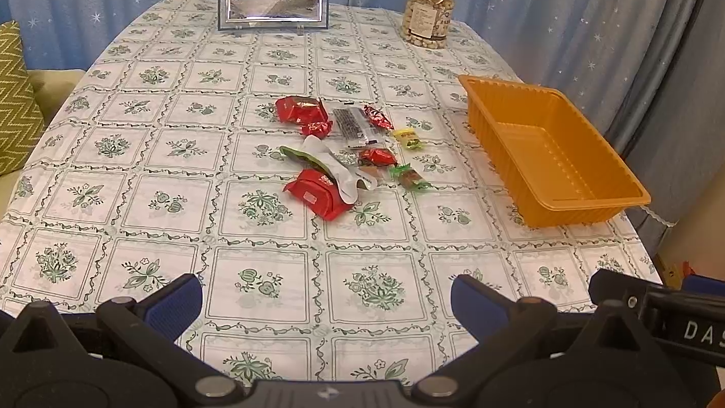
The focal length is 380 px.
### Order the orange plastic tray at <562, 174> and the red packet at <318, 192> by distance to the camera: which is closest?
the red packet

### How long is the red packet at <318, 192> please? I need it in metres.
about 0.058 m

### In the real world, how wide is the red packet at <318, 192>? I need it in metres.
about 0.036 m

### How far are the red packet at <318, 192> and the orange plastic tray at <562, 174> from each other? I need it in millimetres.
about 380 mm

